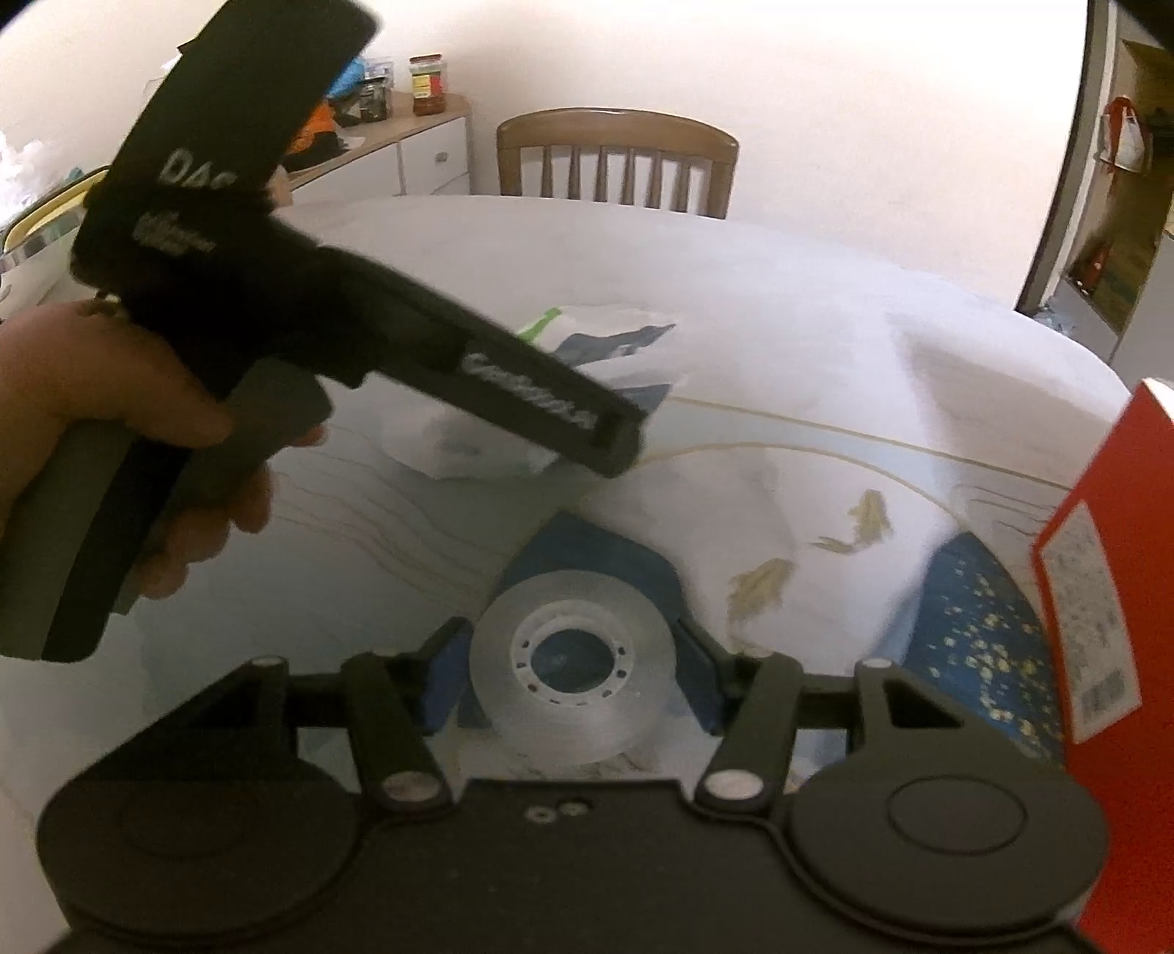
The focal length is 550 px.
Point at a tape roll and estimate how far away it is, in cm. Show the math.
Pixel: (569, 672)
Endpoints: (484, 710), (664, 620)
Apparent span = √((664 − 484)² + (710 − 620)²) = 201 px
Actual span ≈ 5.2 cm
Distance from the camera = focal length × actual span ÷ apparent span = 550 × 5.2 ÷ 201 = 14.2 cm
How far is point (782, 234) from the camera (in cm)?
42.2
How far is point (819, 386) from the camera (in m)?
0.269
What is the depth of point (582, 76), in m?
0.789
